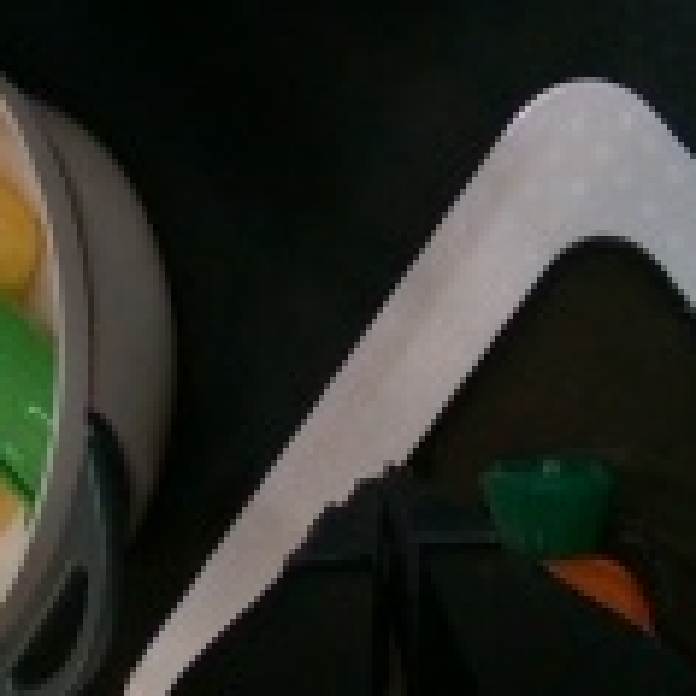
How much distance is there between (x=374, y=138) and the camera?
9.09 inches

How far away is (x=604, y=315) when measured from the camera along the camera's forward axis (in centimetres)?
17.5

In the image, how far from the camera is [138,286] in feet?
0.745

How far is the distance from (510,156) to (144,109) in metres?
0.122

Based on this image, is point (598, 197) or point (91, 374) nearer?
point (598, 197)

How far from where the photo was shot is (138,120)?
10.34 inches

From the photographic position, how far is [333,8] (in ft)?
0.782

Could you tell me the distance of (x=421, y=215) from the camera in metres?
0.224

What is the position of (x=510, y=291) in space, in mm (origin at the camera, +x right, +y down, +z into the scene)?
(31, -8, 180)

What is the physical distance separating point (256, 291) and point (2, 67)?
0.108 m

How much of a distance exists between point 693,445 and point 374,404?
62 millimetres

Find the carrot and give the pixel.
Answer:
[598,569]

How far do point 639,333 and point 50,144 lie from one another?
0.445 ft

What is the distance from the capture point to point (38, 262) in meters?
0.251

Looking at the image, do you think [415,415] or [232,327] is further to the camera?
[232,327]

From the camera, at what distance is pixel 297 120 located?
0.240m

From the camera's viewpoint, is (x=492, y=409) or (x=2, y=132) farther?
(x=2, y=132)

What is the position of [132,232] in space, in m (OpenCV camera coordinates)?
(-0.054, -0.021, 0.231)
